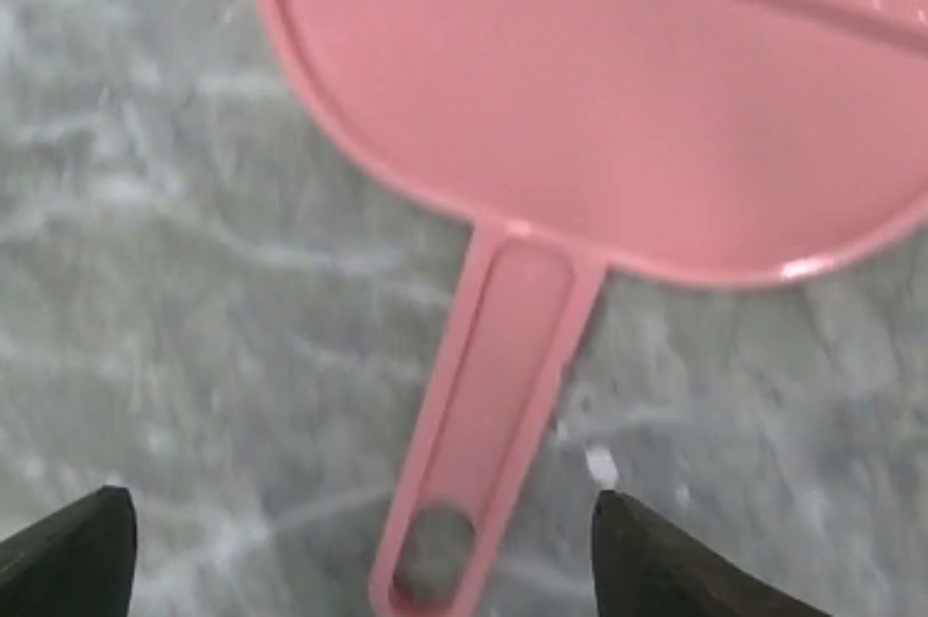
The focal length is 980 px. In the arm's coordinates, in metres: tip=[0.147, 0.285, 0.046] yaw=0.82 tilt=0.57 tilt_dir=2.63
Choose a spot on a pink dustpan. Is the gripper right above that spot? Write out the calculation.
Pink dustpan: at (620, 78)
Going straight down, the gripper lands at: (396, 435)
Gap right in the picture ≈ 0.036 m
Gap up in the picture ≈ 0.064 m
Picture right, in the arm's axes = (cos(yaw), sin(yaw)) = (cos(0.82), sin(0.82)) = (0.682, 0.731)
Picture up, in the arm's axes = (-sin(yaw), cos(yaw)) = (-0.731, 0.682)
Move = gap right × picture right + gap up × picture up = 0.036 × (0.682, 0.731) + 0.064 × (-0.731, 0.682) = (-0.022, 0.070) m
New position = tip + move = (0.147, 0.285) + (-0.022, 0.070) = (0.125, 0.355) m
Length of the move = √((-0.022)² + 0.070²) = 0.073 m
Lined up (within 0.02 m)? 0.073 ≥ 0.02, so no
